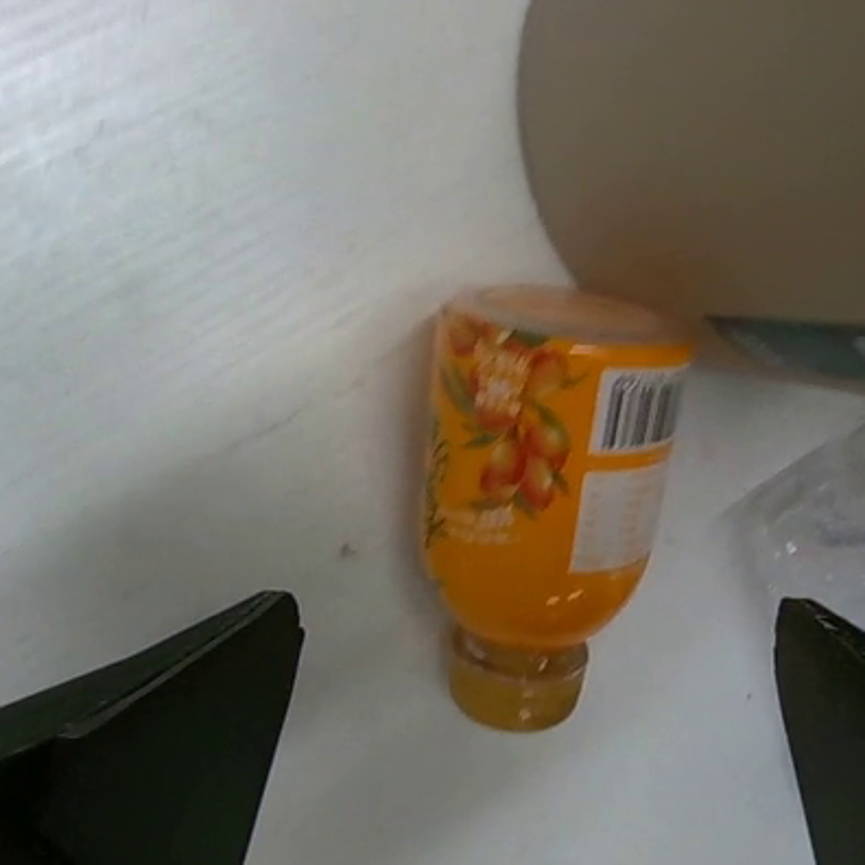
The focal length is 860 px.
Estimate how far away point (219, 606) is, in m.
0.230
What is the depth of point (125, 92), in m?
0.198
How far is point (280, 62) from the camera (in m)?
0.212
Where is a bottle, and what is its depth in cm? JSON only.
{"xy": [558, 381], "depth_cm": 18.7}
